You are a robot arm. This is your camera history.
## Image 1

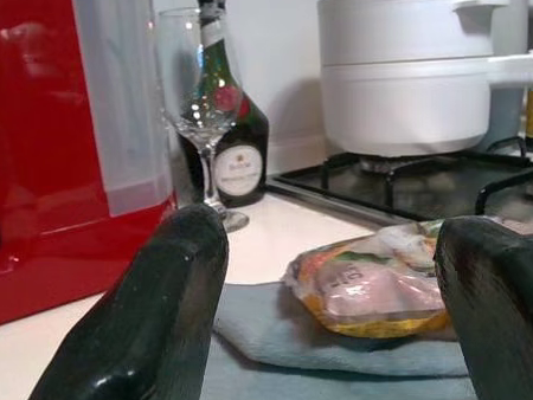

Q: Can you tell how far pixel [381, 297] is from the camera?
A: 21.5 cm
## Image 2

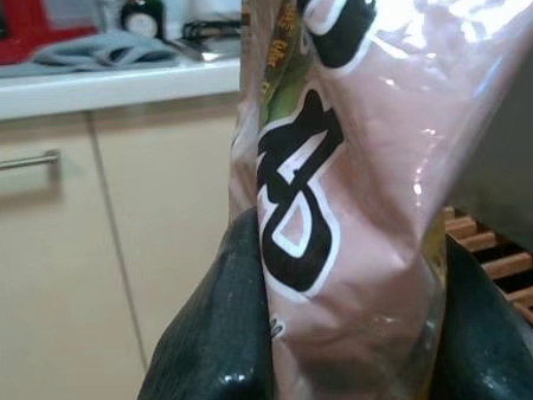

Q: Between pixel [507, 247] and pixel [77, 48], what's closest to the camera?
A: pixel [507, 247]
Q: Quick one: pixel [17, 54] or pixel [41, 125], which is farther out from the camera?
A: pixel [17, 54]
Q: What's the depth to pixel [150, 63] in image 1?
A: 36.6 cm
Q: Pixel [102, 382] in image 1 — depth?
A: 5.8 cm
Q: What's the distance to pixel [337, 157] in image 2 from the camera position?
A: 6.5 cm
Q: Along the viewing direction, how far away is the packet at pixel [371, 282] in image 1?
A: 22.5 cm
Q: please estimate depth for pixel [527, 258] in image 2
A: 43.7 cm
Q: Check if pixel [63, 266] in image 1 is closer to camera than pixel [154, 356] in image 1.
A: no
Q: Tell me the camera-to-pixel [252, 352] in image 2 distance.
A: 5.7 cm
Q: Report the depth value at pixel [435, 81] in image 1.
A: 45.8 cm
